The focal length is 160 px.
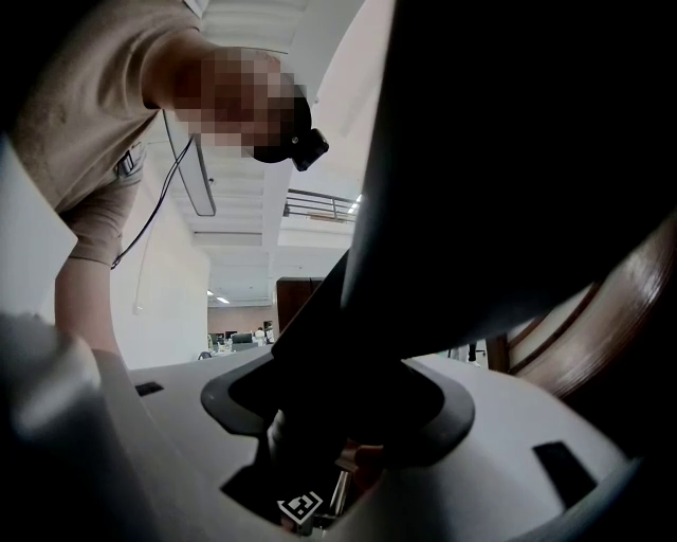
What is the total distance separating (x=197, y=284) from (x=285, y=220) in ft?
6.086

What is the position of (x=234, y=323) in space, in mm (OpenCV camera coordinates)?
(-3166, 1681, 4241)

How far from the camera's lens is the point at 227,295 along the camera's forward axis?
169.38 inches

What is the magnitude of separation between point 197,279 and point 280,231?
1.668m

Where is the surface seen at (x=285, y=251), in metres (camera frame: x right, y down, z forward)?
(-0.904, -0.293, 2.648)

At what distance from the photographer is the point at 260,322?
4.540m

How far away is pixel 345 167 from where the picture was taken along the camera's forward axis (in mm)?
3808

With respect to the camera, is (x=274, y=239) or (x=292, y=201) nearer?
(x=274, y=239)

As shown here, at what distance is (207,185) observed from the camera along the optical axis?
997mm

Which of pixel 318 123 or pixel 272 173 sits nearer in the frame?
pixel 272 173

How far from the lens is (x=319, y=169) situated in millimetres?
3540

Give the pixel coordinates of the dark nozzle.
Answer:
(476, 191)

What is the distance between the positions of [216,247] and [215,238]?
0.134 m

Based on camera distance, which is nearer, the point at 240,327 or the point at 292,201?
the point at 292,201

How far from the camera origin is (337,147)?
334.6cm

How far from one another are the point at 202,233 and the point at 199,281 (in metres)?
0.845

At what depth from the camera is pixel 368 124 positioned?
9.424ft

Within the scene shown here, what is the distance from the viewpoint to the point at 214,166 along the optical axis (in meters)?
1.124
